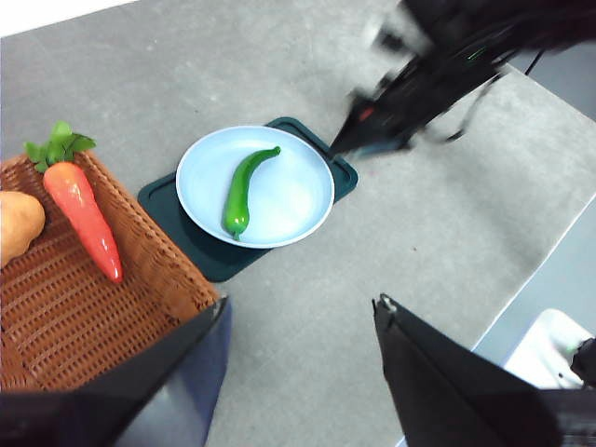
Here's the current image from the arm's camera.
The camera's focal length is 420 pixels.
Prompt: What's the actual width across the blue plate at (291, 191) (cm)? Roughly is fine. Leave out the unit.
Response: 20

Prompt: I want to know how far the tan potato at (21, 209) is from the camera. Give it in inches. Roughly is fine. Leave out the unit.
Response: 16

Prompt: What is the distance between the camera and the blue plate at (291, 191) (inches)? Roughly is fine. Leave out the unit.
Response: 22

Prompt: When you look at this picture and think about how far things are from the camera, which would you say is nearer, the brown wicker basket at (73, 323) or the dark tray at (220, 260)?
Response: brown wicker basket

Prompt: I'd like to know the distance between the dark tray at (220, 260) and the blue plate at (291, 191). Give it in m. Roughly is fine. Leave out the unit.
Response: 0.14

